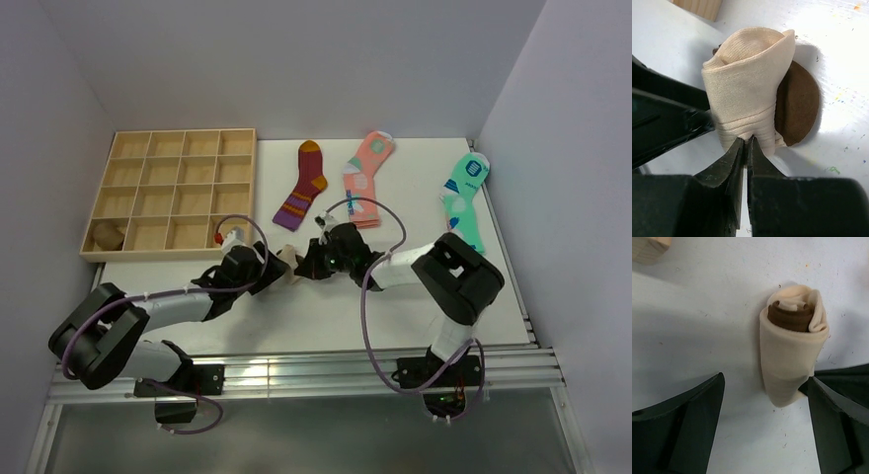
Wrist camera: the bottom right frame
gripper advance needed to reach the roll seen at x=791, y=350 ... 1 cm
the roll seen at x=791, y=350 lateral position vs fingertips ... right by 2 cm
